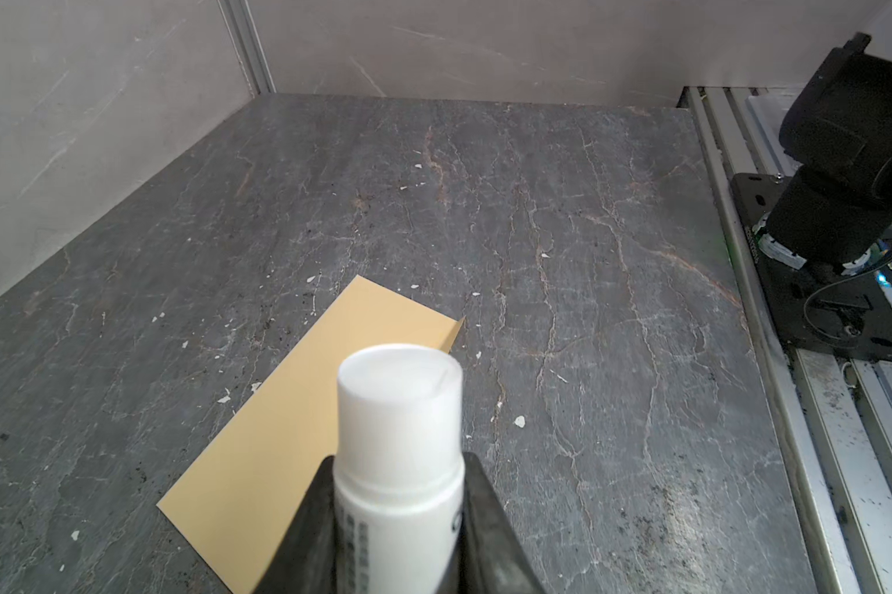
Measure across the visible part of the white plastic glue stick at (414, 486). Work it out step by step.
True span ≈ 2.3 cm
Edge pixels: (334, 486), (462, 486)
Span in the image = 462 - 334 = 128 px
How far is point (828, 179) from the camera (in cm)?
28.0
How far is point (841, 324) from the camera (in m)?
0.275
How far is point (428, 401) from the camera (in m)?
0.062
